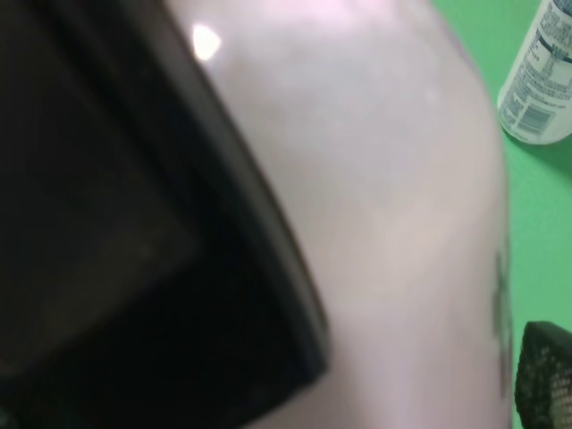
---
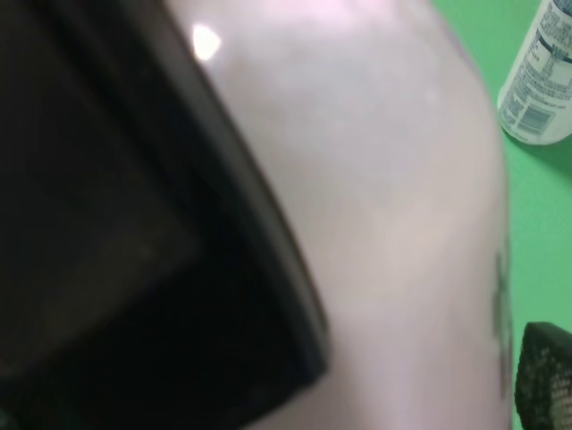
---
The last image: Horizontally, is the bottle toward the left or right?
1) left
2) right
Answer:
2
